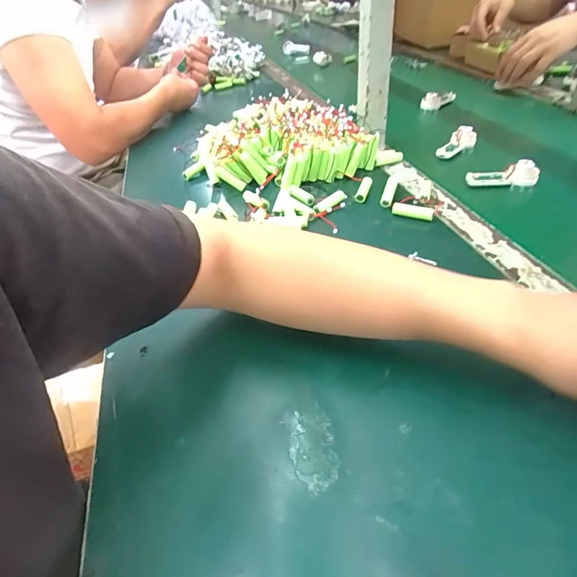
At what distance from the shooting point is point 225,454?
0.955 feet

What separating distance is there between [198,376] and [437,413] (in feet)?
0.656

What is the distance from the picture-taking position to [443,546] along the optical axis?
0.235 meters

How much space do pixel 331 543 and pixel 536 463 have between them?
0.484ft

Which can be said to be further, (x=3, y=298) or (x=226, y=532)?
(x=226, y=532)

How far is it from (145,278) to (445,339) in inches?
8.26

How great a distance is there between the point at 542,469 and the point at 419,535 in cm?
9.9

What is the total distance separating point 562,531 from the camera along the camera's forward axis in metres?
0.238

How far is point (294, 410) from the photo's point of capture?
0.310 meters

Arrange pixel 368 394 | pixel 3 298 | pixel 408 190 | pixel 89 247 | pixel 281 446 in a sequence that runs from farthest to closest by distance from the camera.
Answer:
pixel 408 190, pixel 368 394, pixel 281 446, pixel 89 247, pixel 3 298

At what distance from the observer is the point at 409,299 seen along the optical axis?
0.922 ft

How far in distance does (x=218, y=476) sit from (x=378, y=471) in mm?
110

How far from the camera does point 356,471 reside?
273 millimetres

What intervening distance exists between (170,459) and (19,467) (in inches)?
3.72

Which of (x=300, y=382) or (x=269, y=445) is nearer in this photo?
(x=269, y=445)

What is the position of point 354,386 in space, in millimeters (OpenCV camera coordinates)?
(54, 80, 326)

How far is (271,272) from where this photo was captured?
0.311 m

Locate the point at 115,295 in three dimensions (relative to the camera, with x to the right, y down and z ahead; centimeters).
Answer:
(-10.6, 0.4, 24.6)

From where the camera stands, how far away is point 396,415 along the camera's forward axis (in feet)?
0.988

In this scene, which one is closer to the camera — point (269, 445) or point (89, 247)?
point (89, 247)

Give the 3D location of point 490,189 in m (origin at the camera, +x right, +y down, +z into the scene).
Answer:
(0.294, -0.144, 0.584)

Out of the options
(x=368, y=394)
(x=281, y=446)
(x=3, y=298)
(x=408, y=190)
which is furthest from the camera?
(x=408, y=190)

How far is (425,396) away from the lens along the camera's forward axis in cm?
31.2
